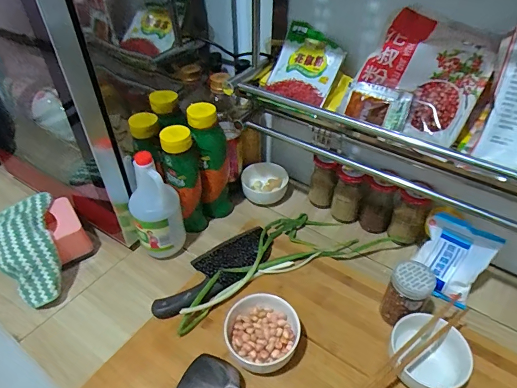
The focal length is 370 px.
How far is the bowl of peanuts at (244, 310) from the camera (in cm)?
53.5
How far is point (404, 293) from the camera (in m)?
0.519
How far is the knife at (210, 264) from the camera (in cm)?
64.8
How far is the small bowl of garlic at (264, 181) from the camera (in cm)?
83.1
